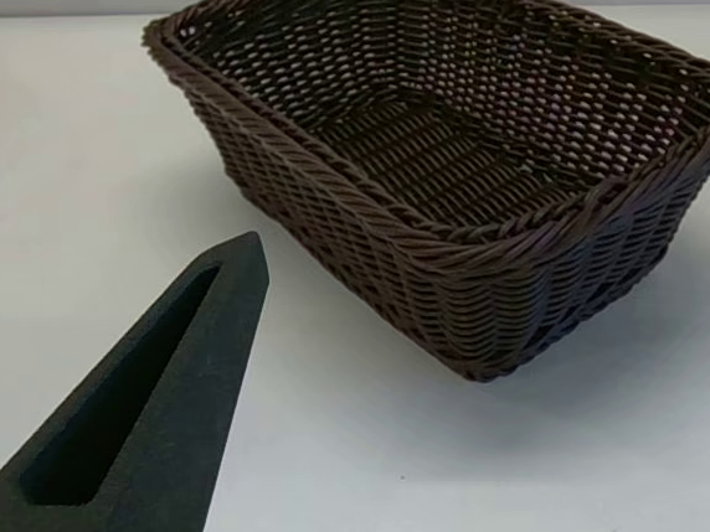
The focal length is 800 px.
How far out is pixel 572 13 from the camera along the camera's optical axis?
16.74 inches

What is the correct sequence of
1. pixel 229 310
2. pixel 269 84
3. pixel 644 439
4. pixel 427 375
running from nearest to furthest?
1. pixel 229 310
2. pixel 644 439
3. pixel 427 375
4. pixel 269 84

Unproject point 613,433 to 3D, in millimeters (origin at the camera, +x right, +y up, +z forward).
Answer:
(108, -70, 321)

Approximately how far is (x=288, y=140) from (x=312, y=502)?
152mm

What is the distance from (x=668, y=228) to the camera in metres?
0.363

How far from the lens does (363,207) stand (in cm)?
31.8

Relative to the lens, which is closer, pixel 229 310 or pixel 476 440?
pixel 229 310

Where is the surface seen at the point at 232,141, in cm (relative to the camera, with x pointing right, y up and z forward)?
(-6.2, 6.5, 44.2)

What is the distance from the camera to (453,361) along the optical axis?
0.354 m

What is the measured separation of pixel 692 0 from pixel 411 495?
56.1 cm

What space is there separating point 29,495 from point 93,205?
0.466 m

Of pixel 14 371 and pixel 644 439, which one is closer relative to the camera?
pixel 644 439

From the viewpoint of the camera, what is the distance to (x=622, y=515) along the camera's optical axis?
0.951 ft

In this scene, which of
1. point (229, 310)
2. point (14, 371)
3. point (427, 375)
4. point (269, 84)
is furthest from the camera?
point (269, 84)

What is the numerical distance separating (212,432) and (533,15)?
1.288 ft

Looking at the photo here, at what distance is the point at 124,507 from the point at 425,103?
48.4 cm

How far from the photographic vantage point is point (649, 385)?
0.338 metres

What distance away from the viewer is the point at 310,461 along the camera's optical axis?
1.102ft

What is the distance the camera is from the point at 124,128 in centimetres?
61.1

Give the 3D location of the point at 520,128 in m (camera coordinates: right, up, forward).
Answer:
(0.100, 0.083, 0.475)

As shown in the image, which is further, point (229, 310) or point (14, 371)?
point (14, 371)

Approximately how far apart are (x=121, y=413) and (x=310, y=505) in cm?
23.7

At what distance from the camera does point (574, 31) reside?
41.9 centimetres
